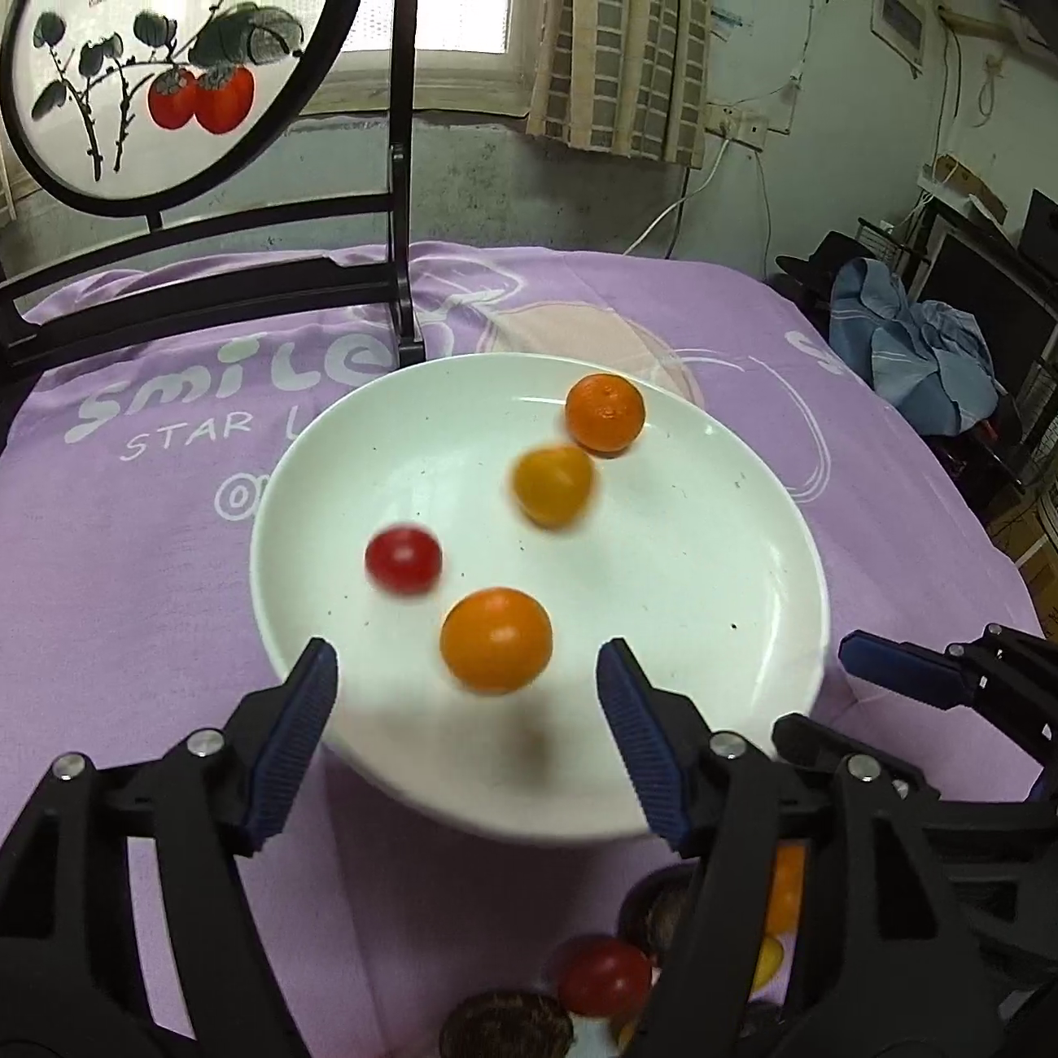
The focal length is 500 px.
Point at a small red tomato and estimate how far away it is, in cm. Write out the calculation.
Position in the image: (404, 560)
Edge pixels: (365, 559), (442, 559)
Span in the image = 442 - 365 = 77 px
Real span ≈ 3.0 cm
Distance from the camera = focal length · real span / span in the image = 500 · 3.0 / 77 = 19.5 cm
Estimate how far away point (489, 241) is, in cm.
90.5
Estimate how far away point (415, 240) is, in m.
0.876
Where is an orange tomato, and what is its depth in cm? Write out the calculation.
Position in the image: (494, 640)
Edge pixels: (439, 640), (552, 640)
Span in the image = 552 - 439 = 113 px
Real span ≈ 3.7 cm
Distance from the camera = focal length · real span / span in the image = 500 · 3.7 / 113 = 16.4 cm
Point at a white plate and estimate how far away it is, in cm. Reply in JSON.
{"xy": [692, 556], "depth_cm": 22.7}
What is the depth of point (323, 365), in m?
0.309
